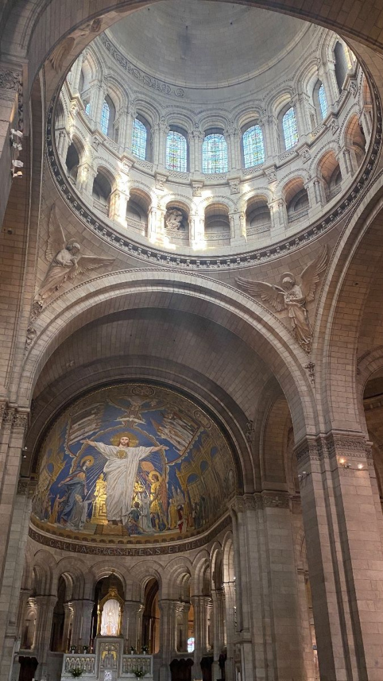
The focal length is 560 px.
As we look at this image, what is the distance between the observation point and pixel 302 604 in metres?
20.8

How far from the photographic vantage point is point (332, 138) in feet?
66.0

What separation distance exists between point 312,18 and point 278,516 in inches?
674

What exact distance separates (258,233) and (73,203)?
7347mm

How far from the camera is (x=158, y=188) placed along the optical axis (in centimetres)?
2255

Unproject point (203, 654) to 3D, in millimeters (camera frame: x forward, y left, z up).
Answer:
(25922, -566, -14419)

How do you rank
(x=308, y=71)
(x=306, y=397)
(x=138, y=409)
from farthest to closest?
(x=138, y=409)
(x=308, y=71)
(x=306, y=397)

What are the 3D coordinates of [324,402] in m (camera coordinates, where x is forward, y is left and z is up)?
(17.83, -4.22, -1.97)

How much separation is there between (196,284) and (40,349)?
615cm

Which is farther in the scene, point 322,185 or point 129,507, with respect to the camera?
point 129,507

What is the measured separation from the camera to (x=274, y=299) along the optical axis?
1975 cm

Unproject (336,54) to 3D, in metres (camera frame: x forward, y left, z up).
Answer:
(21.19, -5.44, 10.76)

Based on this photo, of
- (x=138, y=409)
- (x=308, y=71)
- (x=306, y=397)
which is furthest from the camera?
(x=138, y=409)

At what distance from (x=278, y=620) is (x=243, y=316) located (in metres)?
10.8

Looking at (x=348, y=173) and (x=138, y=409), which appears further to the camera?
(x=138, y=409)

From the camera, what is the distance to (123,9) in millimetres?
12375

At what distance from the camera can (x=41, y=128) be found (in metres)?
14.7

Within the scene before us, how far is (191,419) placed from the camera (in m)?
26.0

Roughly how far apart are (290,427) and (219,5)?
19.1 metres

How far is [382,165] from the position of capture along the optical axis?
16078 mm

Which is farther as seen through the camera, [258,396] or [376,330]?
[258,396]

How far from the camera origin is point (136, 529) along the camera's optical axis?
30031 mm

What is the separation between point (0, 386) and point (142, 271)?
6591mm
